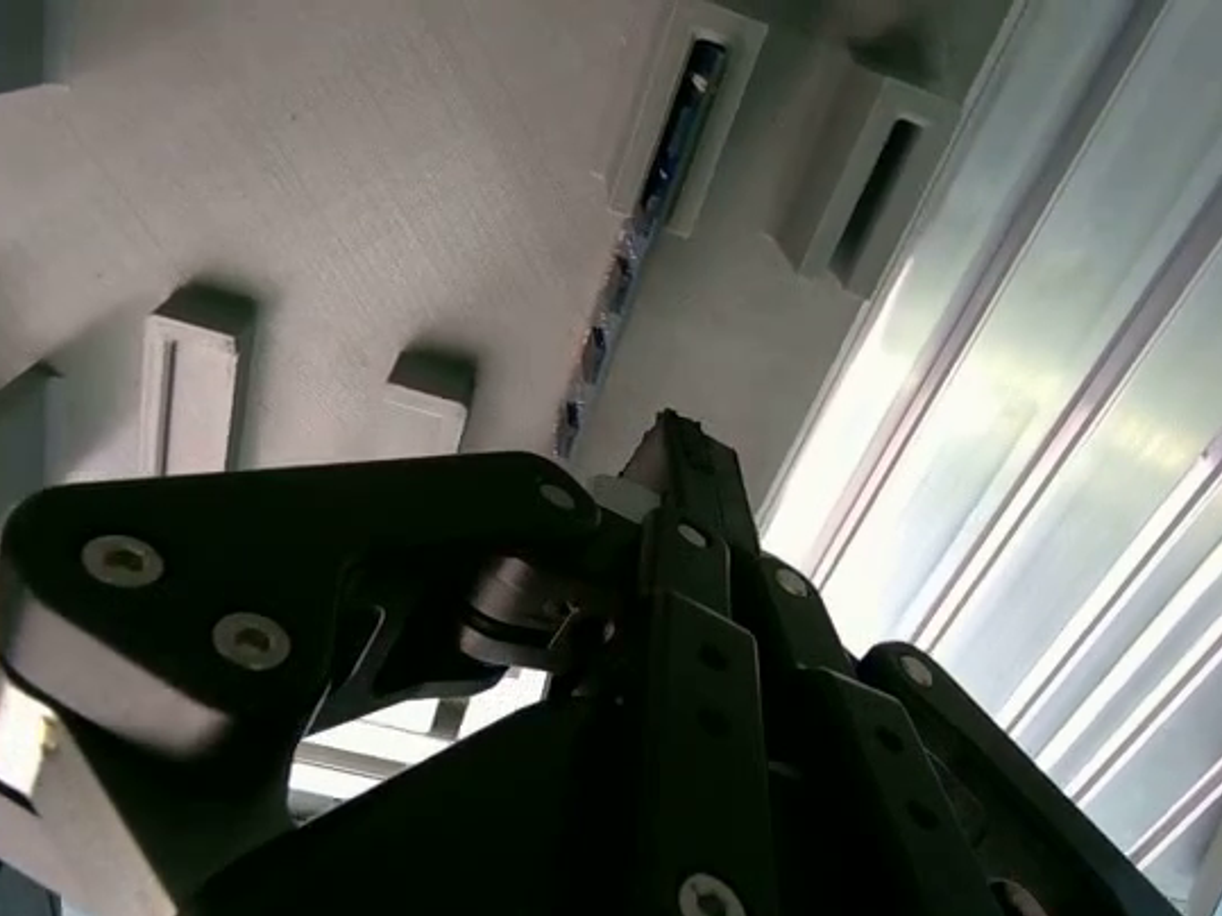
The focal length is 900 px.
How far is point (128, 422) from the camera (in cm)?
20.0
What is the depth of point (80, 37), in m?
0.157
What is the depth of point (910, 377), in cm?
20.5
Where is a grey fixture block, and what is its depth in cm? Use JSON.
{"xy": [202, 329], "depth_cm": 17.6}
